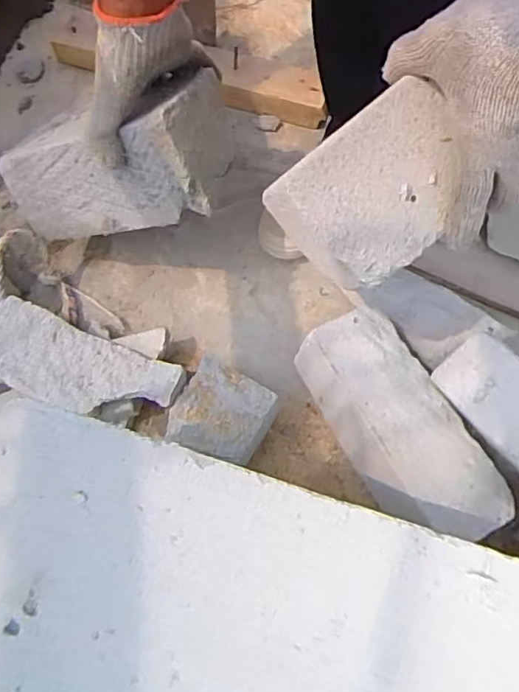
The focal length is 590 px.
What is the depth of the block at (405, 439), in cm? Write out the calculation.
Edges: (320, 326), (477, 540)
True size: about 23.1 cm
Apparent size = sqrt((477 - 320)^2 + (540 - 326)^2) = 265 px
Distance = focal length * true size / apparent size = 590 * 23.1 / 265 = 51.4 cm
